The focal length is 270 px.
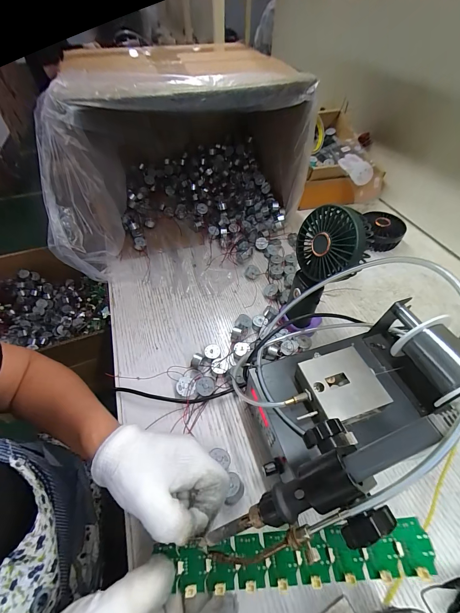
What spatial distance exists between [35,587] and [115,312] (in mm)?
307

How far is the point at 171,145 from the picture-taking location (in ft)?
1.894

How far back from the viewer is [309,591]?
24.0 centimetres

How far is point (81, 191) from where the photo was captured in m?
0.385

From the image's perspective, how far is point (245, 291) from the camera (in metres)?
0.467

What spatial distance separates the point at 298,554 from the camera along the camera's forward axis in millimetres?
192

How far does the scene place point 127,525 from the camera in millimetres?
265

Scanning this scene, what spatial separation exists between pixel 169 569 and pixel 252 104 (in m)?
0.498

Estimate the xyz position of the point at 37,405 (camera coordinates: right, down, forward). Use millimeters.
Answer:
(-206, 106, 293)

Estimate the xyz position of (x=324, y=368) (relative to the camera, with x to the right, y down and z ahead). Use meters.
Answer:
(0.093, 0.061, 0.271)

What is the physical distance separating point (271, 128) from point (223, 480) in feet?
1.787

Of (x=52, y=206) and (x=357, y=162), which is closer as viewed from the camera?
(x=52, y=206)

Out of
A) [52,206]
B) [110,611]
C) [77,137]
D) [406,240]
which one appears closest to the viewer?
[110,611]

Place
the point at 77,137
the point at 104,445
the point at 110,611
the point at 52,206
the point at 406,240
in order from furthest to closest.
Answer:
the point at 406,240
the point at 52,206
the point at 77,137
the point at 104,445
the point at 110,611

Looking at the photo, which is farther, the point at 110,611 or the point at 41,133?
the point at 41,133

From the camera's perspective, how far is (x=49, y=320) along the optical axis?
25.06 inches

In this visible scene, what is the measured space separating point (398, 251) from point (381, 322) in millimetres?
291

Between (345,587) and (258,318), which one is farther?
(258,318)

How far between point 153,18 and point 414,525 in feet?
5.106

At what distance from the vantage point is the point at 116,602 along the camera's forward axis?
18.2cm

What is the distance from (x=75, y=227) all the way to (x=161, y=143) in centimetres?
30.0

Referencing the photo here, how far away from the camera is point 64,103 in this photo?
0.999 ft

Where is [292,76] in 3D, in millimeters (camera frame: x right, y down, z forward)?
(85, -312, 373)
